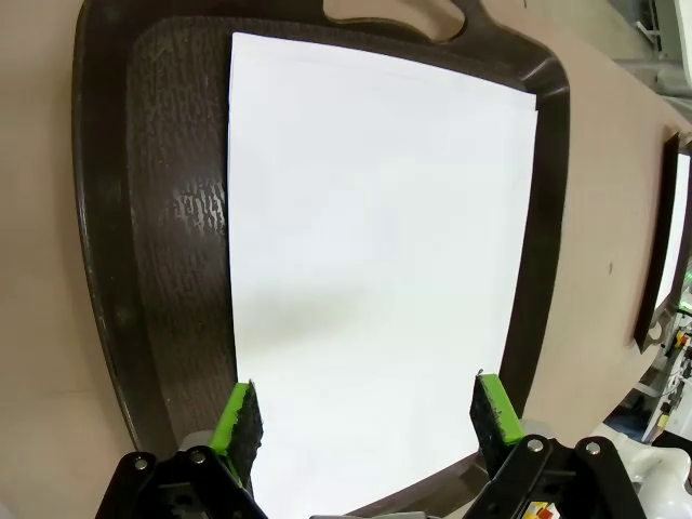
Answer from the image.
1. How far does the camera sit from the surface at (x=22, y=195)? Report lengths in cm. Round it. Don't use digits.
twelve centimetres
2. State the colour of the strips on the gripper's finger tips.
The strips are bright green.
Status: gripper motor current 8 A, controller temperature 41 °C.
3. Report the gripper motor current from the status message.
8 A
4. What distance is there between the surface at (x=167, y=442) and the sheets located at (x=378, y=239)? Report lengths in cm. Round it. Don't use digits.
fifteen centimetres
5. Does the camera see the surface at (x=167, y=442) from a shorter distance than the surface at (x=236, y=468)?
nope
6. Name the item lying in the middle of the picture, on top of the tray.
It is a stack of blank paper.
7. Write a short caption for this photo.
A robot gripper hovers over a tray on a tan table.
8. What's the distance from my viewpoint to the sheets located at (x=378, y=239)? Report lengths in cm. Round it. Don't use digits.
twenty-one centimetres
